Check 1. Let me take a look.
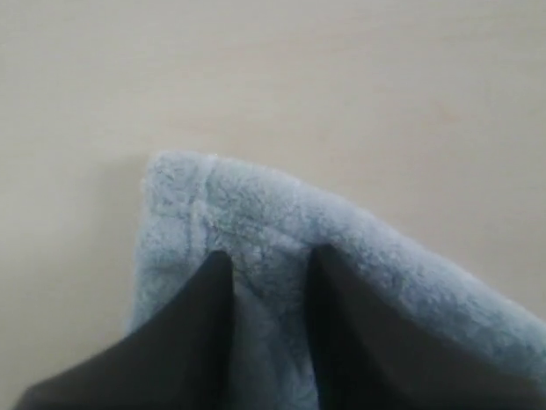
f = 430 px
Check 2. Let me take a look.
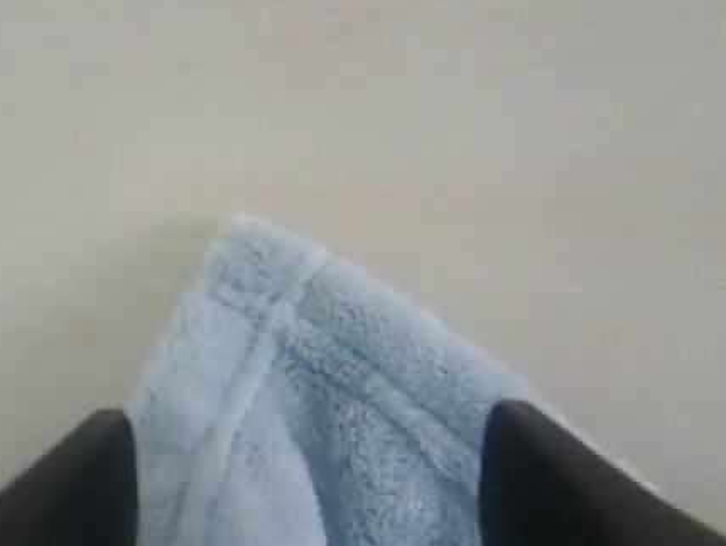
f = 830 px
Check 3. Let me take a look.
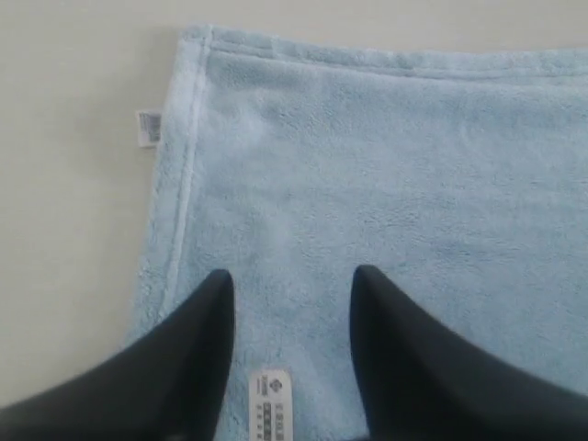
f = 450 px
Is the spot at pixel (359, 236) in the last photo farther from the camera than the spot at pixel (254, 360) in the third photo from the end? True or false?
true
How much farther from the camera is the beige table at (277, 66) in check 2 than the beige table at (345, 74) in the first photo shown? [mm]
75 millimeters
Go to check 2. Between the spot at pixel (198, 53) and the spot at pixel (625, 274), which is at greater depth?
the spot at pixel (198, 53)
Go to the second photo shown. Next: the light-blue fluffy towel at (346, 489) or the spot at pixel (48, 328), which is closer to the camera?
the light-blue fluffy towel at (346, 489)
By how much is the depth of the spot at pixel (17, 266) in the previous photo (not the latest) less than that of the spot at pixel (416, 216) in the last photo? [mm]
87 millimeters
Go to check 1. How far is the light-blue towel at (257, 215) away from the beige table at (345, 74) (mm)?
about 43 millimeters
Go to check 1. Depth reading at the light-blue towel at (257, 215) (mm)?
about 114 millimeters
